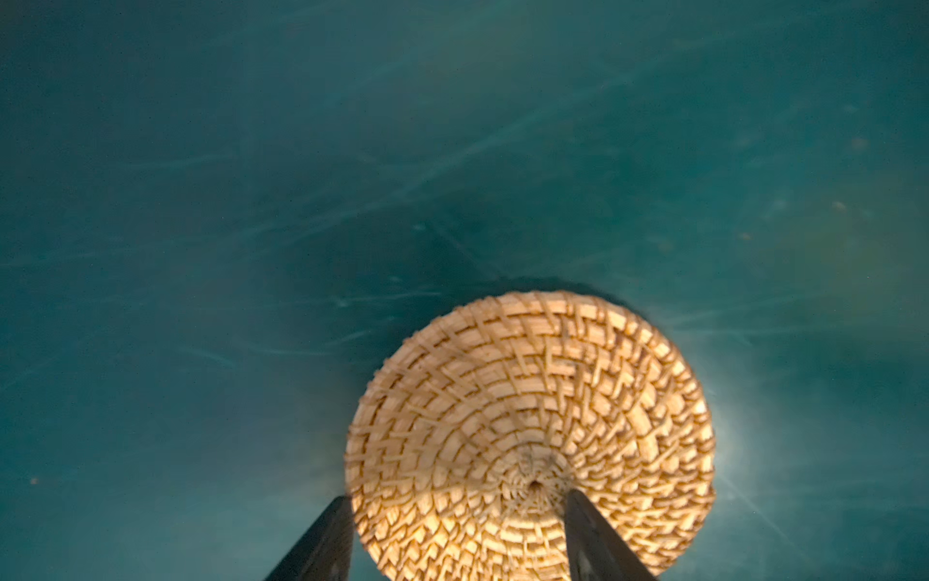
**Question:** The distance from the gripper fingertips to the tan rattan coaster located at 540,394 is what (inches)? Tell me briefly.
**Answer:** Looks like 1.5in.

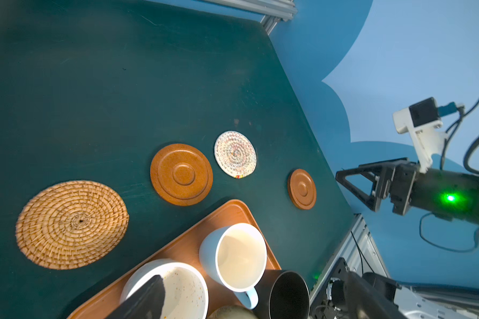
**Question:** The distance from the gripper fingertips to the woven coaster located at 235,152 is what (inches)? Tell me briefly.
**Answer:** Looks like 12.9in.

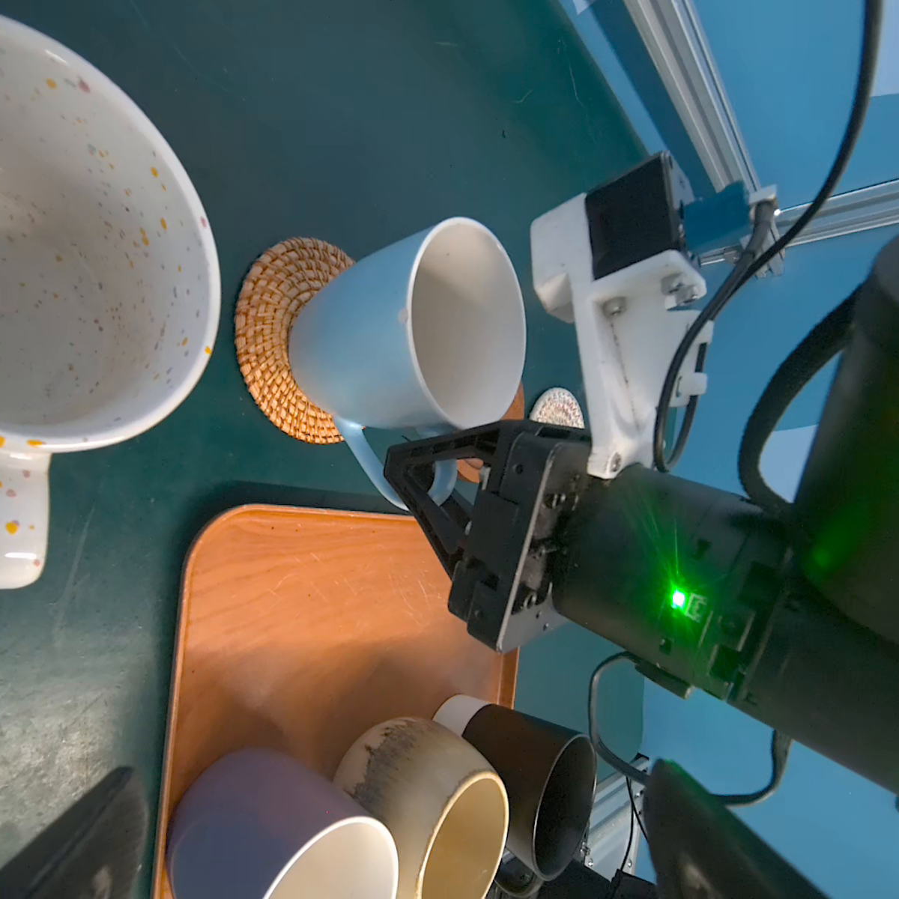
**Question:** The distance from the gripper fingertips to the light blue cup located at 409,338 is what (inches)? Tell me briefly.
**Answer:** Looks like 5.6in.

